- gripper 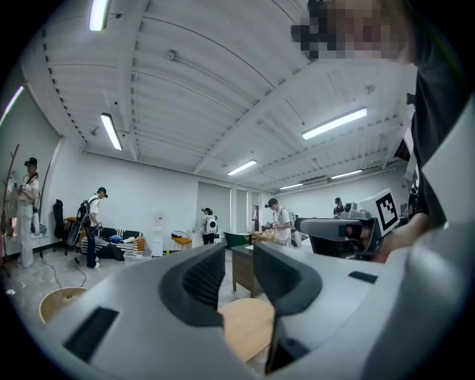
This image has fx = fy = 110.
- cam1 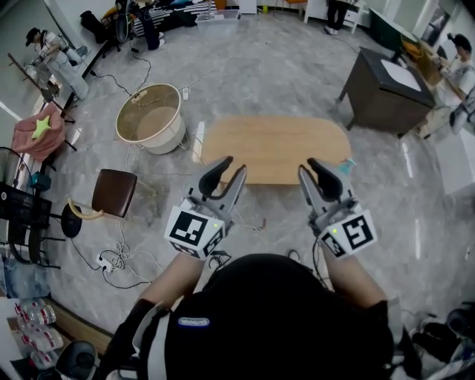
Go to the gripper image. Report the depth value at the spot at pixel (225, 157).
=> 3.04 meters.
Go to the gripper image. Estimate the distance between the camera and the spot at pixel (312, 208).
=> 4.73 meters.
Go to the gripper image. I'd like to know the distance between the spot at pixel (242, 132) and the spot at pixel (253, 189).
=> 3.39 meters.
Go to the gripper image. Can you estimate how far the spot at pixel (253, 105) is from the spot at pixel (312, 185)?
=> 4.49 meters.
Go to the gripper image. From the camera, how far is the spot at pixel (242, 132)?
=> 2.09 meters.
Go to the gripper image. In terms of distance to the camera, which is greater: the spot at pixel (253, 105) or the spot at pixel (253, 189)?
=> The spot at pixel (253, 189).
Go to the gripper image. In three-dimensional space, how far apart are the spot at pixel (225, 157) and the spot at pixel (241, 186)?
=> 2.10 meters.
